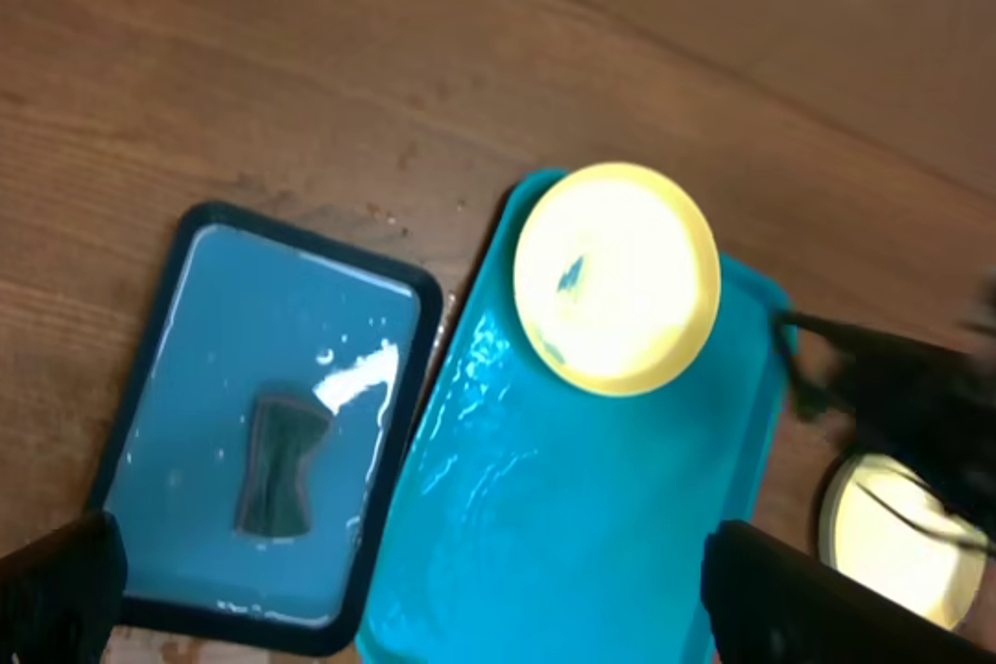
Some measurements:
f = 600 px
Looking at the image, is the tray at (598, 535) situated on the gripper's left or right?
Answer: It's right for the tray.
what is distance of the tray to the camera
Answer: Depth: 0.488 meters.
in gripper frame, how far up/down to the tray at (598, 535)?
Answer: Go 0.291 meters down.
